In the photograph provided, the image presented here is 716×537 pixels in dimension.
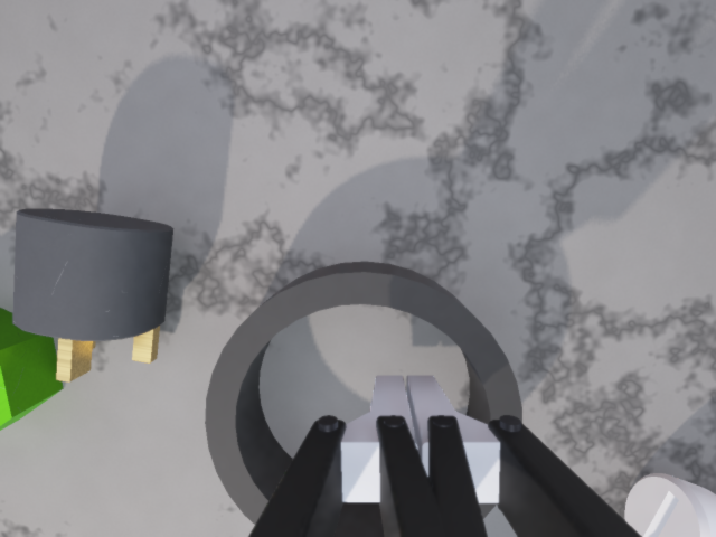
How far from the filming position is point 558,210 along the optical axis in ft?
0.40

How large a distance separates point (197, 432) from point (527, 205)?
143 millimetres

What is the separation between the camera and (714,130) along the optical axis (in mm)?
118

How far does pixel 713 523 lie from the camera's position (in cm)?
10.9

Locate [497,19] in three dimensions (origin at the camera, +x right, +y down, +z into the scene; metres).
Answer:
(0.043, -0.077, 0.115)

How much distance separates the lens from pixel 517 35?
11.6 cm

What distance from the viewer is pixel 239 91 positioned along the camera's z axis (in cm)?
12.1

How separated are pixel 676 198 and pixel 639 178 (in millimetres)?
14

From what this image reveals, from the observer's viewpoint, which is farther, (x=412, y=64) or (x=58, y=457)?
(x=58, y=457)

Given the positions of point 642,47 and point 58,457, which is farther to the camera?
point 58,457

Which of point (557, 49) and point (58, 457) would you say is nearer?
point (557, 49)

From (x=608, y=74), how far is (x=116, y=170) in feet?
0.53

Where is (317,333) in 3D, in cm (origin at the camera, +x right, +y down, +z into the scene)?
(-1.4, 2.3, 13.2)

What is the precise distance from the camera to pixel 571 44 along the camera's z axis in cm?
11.6

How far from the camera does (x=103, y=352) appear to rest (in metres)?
0.14

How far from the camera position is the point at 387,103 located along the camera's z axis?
120mm

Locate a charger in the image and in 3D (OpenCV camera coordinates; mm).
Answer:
(91,282), at (-70, 4, 98)

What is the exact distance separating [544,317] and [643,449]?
6.2 cm
